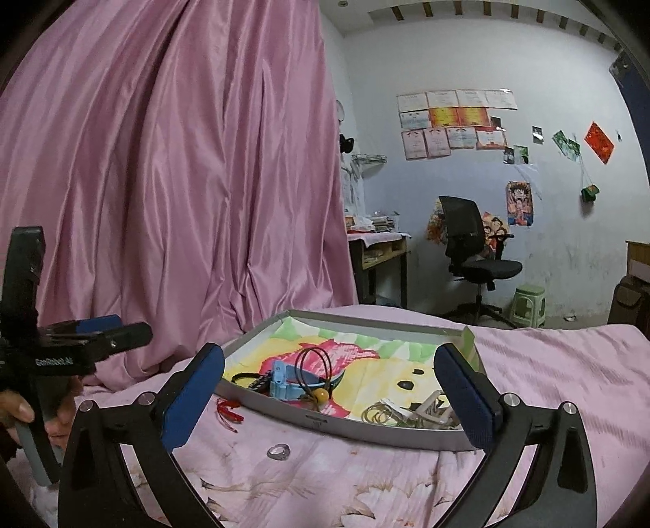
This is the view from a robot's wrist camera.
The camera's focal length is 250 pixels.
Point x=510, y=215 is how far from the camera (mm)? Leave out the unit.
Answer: 1601
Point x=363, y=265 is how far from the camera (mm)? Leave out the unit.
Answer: 1131
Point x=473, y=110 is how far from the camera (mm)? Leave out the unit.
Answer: 1553
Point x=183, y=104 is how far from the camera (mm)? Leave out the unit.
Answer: 532
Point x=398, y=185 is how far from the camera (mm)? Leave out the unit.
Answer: 2041
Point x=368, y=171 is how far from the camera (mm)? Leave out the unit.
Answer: 2158
